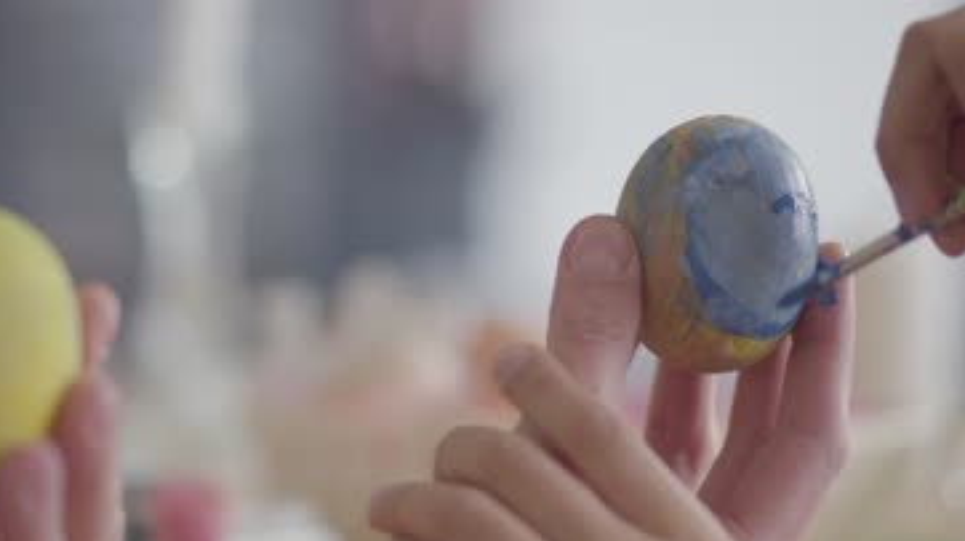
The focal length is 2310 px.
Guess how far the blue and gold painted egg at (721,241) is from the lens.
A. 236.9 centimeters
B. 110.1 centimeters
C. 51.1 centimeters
C
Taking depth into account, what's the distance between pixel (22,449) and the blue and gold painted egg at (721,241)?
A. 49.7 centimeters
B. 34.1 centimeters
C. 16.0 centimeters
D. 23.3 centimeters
C
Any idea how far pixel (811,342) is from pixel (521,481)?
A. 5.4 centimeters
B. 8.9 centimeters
B
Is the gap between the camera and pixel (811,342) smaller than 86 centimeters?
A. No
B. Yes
B
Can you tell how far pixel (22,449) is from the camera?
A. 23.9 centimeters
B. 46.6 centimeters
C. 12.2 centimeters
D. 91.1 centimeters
B
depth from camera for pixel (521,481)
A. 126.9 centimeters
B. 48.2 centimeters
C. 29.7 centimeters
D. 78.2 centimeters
B
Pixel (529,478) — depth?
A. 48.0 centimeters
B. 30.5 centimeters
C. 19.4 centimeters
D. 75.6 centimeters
A
